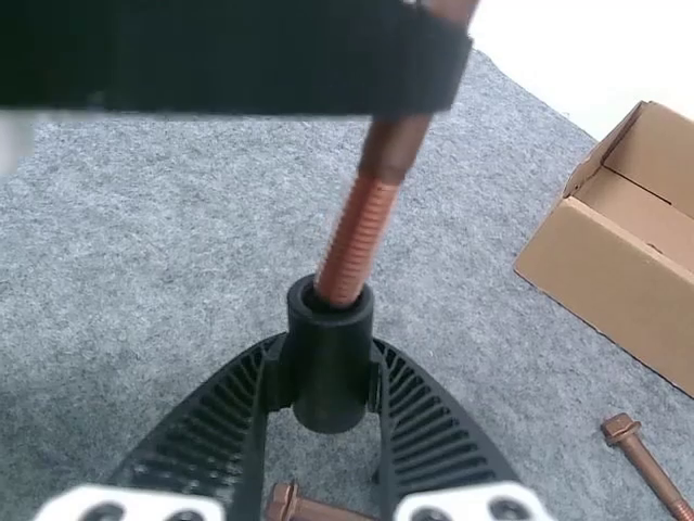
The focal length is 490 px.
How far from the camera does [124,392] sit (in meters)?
0.227

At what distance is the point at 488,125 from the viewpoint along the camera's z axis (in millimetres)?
439

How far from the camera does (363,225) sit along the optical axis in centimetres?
9.8

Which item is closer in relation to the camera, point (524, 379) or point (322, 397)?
point (322, 397)

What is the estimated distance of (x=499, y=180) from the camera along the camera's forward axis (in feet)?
1.285

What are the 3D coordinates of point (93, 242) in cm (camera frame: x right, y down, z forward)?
(-14.6, -1.0, 27.3)

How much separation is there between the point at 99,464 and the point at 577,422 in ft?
0.786

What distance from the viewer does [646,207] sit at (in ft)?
1.344

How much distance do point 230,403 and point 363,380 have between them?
3.5cm

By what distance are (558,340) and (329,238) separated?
15.7cm

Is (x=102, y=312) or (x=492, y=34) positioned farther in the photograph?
(x=492, y=34)

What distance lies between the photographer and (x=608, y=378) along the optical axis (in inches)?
11.62

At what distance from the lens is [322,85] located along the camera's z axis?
6.0 cm

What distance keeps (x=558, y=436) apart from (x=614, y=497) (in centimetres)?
3.7

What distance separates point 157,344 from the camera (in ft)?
0.803

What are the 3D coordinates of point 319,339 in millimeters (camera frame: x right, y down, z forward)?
(-8, 17, 108)

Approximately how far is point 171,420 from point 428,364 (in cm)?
19.8

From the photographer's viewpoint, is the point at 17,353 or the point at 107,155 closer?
the point at 17,353

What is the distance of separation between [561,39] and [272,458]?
1.463 ft

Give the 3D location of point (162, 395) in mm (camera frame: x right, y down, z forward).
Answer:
(-92, 63, 231)

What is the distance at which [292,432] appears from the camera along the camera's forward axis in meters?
0.233

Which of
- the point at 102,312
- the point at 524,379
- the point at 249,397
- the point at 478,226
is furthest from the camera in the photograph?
the point at 478,226

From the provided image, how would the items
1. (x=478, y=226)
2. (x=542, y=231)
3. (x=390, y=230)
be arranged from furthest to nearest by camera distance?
(x=478, y=226) > (x=390, y=230) > (x=542, y=231)
